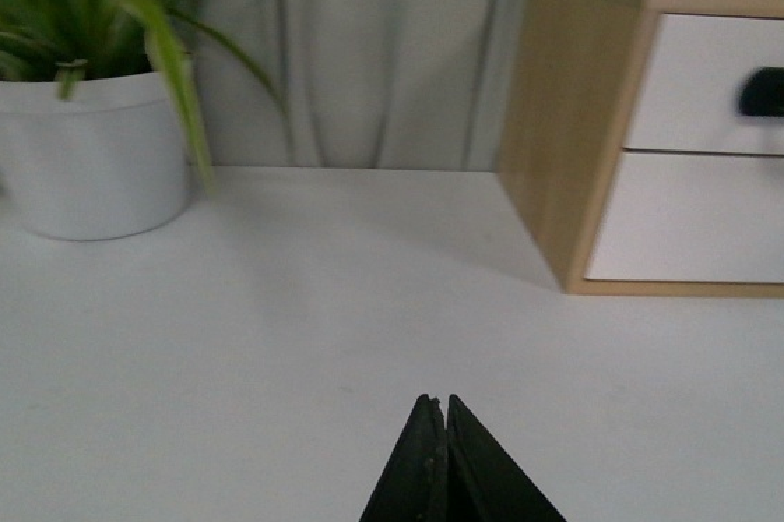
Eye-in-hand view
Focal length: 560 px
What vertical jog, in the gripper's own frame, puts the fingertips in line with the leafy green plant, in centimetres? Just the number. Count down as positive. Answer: -4.6
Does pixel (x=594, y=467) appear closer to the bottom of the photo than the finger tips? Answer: yes
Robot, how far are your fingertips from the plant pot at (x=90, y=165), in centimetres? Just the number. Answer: 42.5
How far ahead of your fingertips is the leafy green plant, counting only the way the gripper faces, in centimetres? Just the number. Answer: 35.6
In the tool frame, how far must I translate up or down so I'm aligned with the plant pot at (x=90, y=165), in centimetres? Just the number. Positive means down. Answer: 5.1
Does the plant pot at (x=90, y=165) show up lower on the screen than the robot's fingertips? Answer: no
